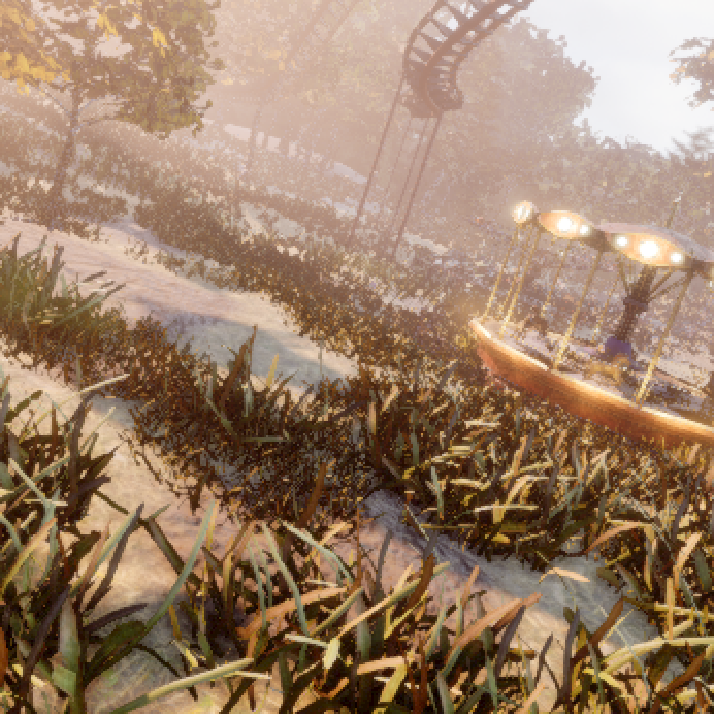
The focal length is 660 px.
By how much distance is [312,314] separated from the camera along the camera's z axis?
13825 millimetres

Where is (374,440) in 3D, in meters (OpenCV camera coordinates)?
(0.15, 0.84, 7.26)

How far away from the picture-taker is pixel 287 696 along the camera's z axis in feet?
13.0

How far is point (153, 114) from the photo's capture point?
13.3 meters

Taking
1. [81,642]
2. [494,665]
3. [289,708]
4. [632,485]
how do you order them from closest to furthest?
[81,642], [289,708], [494,665], [632,485]

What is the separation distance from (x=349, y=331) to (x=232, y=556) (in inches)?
344

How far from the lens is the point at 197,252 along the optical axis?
56.0 feet

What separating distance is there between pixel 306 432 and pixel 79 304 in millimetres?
4001

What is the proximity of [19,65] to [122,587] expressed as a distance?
9.88 m

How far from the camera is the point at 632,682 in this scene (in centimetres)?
607

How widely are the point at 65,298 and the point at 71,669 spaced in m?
6.42

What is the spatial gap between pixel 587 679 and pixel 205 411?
4.21 metres

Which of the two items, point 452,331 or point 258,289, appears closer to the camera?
point 258,289

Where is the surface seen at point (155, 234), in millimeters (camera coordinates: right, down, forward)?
(-5358, -3288, 16727)

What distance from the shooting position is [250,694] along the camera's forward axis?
430 cm

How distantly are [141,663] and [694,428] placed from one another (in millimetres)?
15027

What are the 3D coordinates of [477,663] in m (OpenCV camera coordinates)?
(0.84, 2.17, 5.28)

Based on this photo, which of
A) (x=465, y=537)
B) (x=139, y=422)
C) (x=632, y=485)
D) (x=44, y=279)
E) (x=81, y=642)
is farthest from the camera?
(x=632, y=485)

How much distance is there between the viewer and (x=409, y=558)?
21.6 ft

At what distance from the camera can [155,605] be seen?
4.76m

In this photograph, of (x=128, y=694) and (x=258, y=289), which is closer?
(x=128, y=694)

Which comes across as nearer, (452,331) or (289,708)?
(289,708)

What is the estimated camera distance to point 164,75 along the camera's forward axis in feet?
41.4
